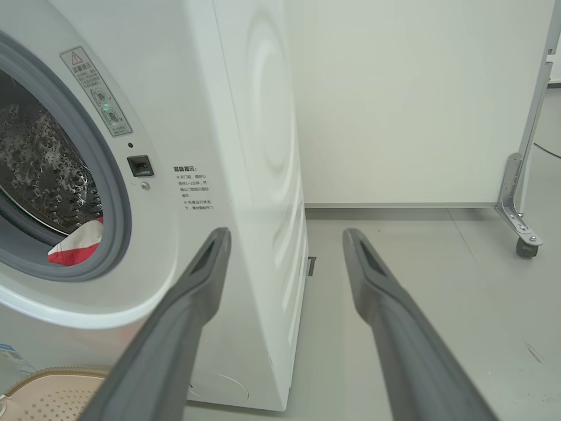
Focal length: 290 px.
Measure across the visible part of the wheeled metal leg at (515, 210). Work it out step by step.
Actual size ≈ 25.7 cm
Opposite edges: (505, 167), (526, 257)
Size in pixels = √((526 − 505)² + (257 − 167)²) = 92 px
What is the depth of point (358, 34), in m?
0.694
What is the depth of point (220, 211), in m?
0.280
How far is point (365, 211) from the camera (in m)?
1.058
